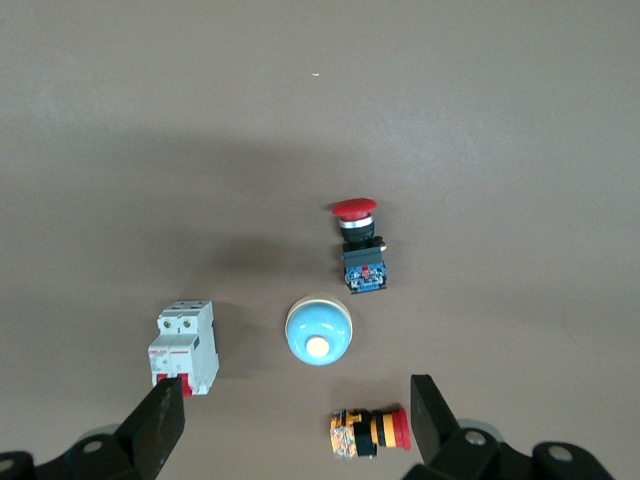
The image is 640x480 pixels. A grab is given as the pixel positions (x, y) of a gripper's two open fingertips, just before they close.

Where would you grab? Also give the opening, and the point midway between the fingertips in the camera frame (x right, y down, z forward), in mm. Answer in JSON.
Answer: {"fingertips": [[329, 248], [395, 236]], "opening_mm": 60, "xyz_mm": [36, 1, 349]}

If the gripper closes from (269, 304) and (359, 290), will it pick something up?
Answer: No

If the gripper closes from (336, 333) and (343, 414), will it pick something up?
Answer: No

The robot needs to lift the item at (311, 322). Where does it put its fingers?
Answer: [[275, 323], [363, 330]]

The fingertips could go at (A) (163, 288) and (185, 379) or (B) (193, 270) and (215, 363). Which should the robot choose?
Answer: A

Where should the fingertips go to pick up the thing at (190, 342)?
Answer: [[170, 372], [217, 320]]

